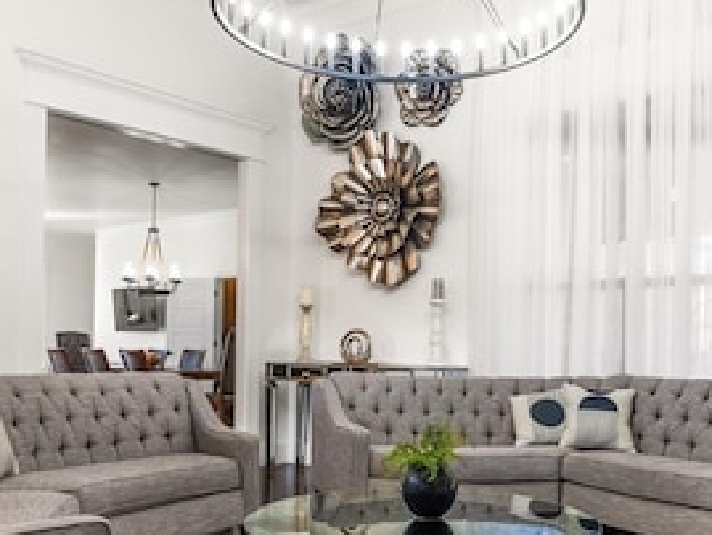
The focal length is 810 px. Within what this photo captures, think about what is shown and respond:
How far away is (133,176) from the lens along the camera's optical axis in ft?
29.3

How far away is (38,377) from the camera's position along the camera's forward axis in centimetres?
389

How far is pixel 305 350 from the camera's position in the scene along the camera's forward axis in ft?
21.3

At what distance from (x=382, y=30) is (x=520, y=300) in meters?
2.52

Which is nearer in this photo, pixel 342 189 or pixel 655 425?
pixel 655 425

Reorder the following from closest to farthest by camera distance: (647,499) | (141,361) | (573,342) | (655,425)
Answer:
(647,499)
(655,425)
(573,342)
(141,361)

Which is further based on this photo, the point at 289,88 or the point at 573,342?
the point at 289,88

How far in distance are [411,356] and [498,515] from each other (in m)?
3.16

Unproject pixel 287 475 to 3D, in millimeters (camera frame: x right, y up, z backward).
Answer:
(-511, -1581, -6032)

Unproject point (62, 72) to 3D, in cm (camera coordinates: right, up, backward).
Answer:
(-184, 119, -557)

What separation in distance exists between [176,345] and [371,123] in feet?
17.6

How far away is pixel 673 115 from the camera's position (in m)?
4.87

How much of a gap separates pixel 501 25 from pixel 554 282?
1.88m

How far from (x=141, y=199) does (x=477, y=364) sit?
5914 mm

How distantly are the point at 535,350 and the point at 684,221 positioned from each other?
1.24m

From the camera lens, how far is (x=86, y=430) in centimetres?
385

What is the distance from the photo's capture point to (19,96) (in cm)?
533

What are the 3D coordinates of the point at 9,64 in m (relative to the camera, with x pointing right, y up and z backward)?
(-2.06, 1.18, -5.31)

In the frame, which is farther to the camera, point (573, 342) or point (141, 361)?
point (141, 361)

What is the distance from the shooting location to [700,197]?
15.4 ft

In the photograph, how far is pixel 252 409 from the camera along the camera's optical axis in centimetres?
646

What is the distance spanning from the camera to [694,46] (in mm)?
4843

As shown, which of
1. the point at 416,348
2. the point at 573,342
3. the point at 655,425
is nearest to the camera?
the point at 655,425
